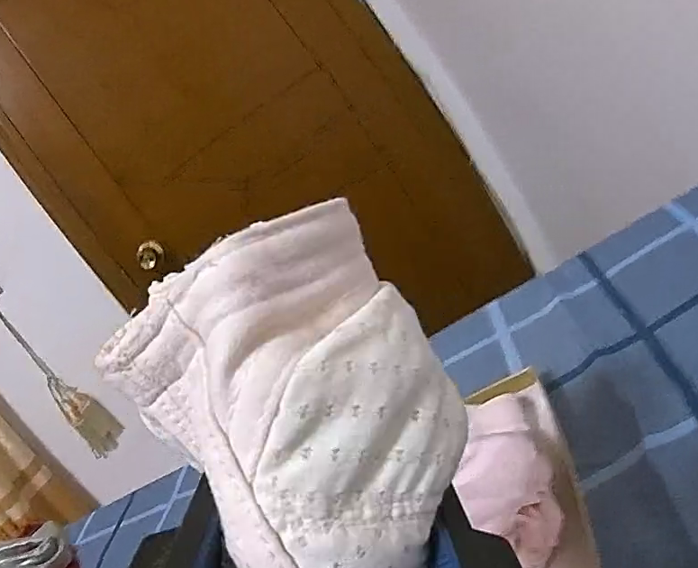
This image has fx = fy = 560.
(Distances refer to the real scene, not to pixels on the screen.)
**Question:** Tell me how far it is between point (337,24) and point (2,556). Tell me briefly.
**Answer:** About 50.8 inches, straight-line.

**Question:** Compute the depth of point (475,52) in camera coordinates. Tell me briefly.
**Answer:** That's 43.5 inches.

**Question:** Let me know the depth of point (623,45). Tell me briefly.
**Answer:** I'd say 27.1 inches.

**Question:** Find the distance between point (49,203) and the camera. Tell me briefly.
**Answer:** I'd say 45.3 inches.

